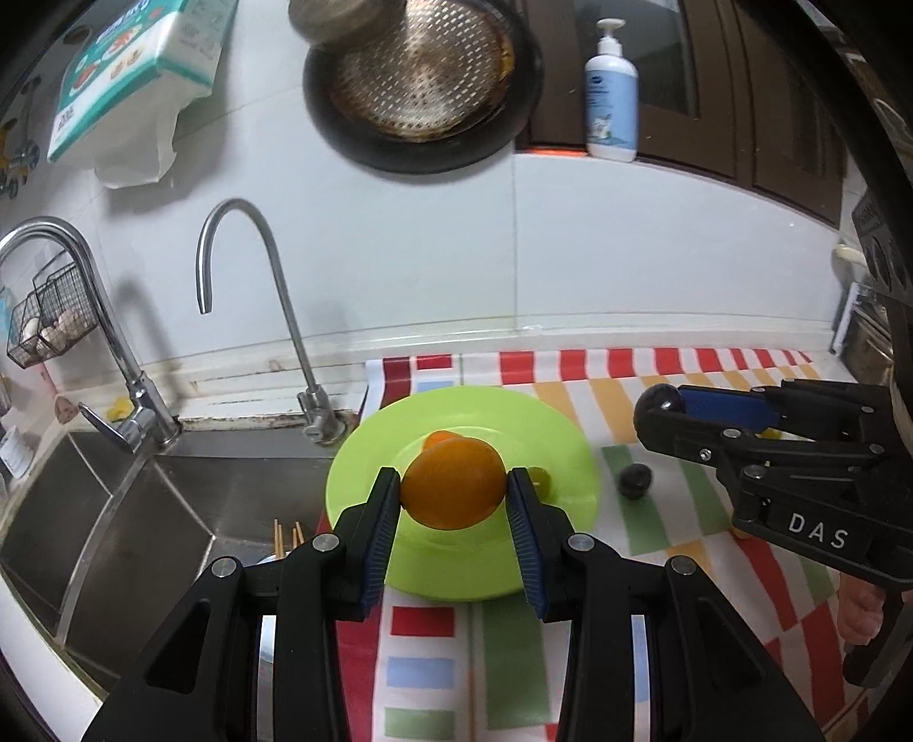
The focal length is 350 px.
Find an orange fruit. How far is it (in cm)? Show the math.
Location: (455, 483)
Opposite edges: (406, 508), (501, 461)
Apparent size = sqrt((501 - 406)^2 + (508 - 461)^2) = 106 px
Real size ≈ 3.6 cm
Distance = focal length * real size / apparent size = 350 * 3.6 / 106 = 11.9 cm
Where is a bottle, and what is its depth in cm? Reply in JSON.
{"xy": [604, 132], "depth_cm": 28.2}
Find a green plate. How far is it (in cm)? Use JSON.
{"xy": [471, 563], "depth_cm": 21.8}
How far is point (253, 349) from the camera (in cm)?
41.4
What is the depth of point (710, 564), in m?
0.189
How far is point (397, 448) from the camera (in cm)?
31.6
